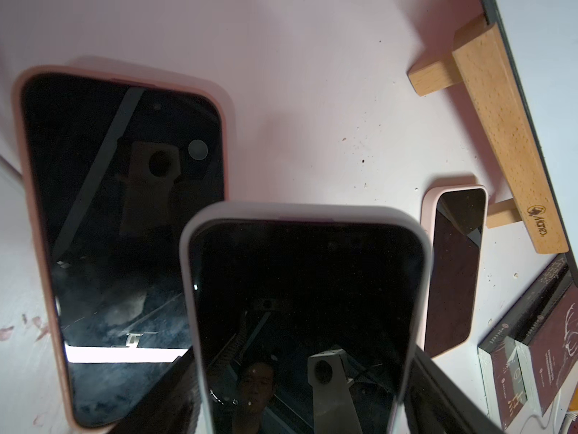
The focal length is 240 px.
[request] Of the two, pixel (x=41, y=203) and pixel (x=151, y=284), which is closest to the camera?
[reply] Pixel (x=41, y=203).
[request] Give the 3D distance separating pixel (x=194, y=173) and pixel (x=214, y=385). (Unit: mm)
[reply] 84mm.
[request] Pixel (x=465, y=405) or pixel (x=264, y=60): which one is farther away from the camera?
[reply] Pixel (x=264, y=60).
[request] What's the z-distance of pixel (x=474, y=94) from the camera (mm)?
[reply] 138mm.
